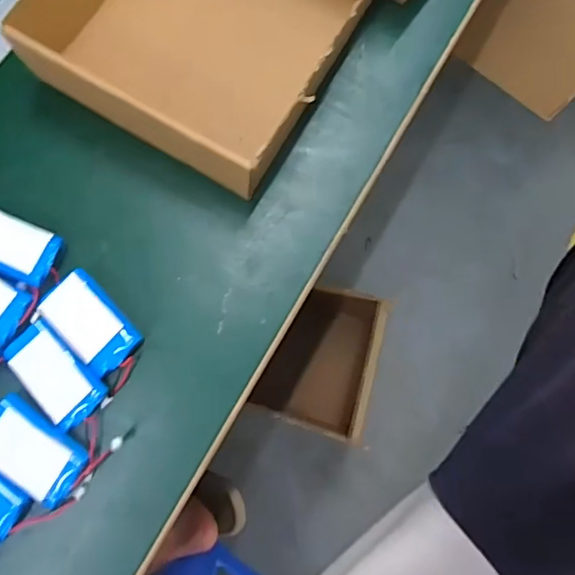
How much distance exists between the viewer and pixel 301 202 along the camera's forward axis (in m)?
0.385

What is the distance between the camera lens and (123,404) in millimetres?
367

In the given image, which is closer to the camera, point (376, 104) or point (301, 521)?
point (376, 104)

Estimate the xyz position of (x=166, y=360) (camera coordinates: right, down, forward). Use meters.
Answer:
(-0.085, 0.045, 0.372)

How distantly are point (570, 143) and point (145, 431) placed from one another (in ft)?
3.566

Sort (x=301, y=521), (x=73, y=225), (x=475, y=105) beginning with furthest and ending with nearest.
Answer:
1. (x=475, y=105)
2. (x=301, y=521)
3. (x=73, y=225)

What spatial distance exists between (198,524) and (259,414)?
232 millimetres

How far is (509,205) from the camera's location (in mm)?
1189

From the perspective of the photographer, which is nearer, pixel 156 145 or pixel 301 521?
pixel 156 145

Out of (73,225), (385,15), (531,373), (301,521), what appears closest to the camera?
(531,373)

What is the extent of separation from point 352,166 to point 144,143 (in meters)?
0.157

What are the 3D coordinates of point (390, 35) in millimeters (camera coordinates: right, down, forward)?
(83, -207, 409)

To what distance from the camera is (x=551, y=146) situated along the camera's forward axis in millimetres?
1135

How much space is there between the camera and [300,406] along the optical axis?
104.5 centimetres

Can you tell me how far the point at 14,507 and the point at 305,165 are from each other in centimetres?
29.2

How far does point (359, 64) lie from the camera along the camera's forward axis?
15.78 inches

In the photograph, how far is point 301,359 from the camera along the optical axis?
42.10 inches

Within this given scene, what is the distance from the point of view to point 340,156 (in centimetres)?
39.3

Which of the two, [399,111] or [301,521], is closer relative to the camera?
[399,111]

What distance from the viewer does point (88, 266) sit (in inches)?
14.55

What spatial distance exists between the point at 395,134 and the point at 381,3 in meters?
0.114

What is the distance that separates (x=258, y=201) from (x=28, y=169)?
0.176 m

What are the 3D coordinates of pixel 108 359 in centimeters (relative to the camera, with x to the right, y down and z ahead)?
(-11.8, 4.3, 34.7)
